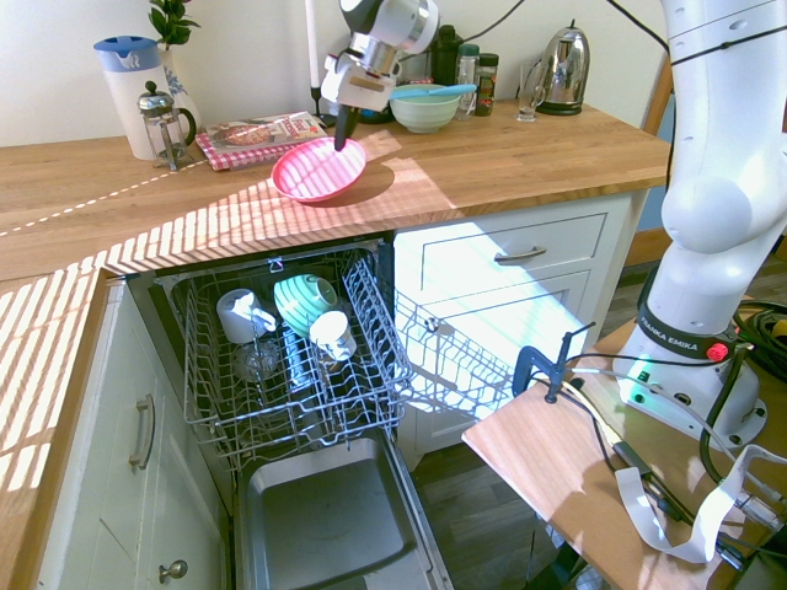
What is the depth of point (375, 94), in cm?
100.6
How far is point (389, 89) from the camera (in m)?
1.03
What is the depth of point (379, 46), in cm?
90.5
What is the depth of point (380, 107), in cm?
105.1
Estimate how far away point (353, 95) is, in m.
0.94
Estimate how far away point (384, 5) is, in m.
0.77
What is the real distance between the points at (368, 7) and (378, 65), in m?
0.16
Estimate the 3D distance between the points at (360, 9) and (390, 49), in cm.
15.9
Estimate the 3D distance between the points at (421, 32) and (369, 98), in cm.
19.5
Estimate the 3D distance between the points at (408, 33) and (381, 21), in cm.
5.8
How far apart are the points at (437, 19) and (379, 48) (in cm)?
12.5
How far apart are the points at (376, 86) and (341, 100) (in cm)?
12.1
